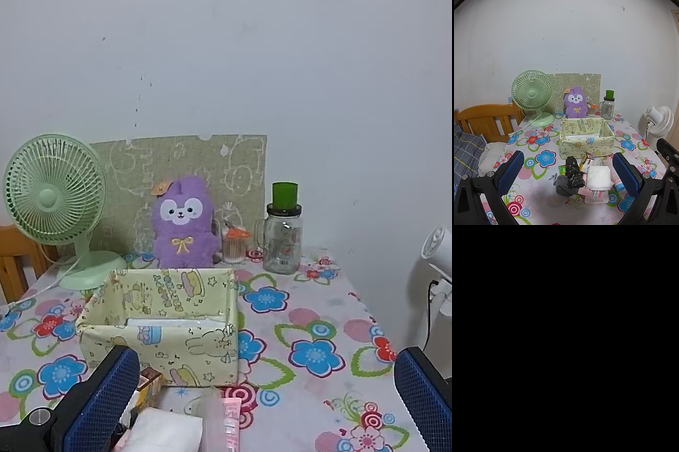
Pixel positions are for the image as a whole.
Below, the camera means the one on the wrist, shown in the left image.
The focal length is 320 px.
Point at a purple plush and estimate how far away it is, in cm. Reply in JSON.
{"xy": [183, 226], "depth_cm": 64.7}
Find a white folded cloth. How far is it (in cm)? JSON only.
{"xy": [160, 444], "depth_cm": 26.1}
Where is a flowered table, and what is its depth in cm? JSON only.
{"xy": [320, 371], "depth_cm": 42.0}
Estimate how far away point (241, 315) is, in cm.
54.3
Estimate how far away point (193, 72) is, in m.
0.619
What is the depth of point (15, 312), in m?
0.492
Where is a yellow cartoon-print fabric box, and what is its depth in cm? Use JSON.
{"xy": [165, 340], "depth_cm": 34.0}
